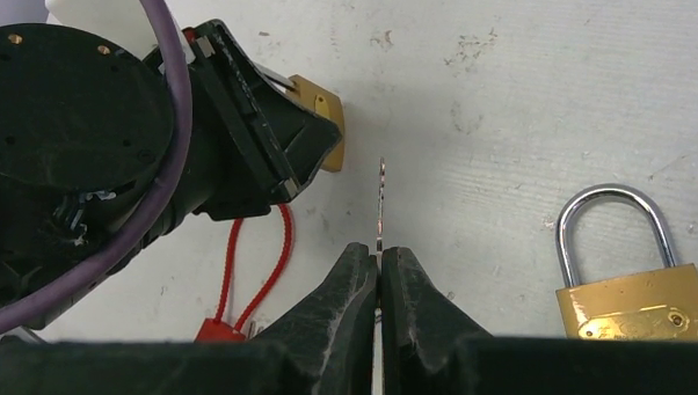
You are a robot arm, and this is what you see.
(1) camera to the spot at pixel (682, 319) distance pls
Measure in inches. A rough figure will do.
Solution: 9 in from the camera.
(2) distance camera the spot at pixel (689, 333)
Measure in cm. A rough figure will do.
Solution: Roughly 22 cm from the viewpoint.
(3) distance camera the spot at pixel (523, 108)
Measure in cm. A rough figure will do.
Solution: I'd say 30 cm.
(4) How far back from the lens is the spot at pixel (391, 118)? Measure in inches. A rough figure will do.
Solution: About 14 in from the camera.
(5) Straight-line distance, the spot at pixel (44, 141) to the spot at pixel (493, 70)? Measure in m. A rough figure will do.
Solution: It comes to 0.25 m.
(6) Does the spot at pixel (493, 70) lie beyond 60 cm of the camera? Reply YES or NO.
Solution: NO
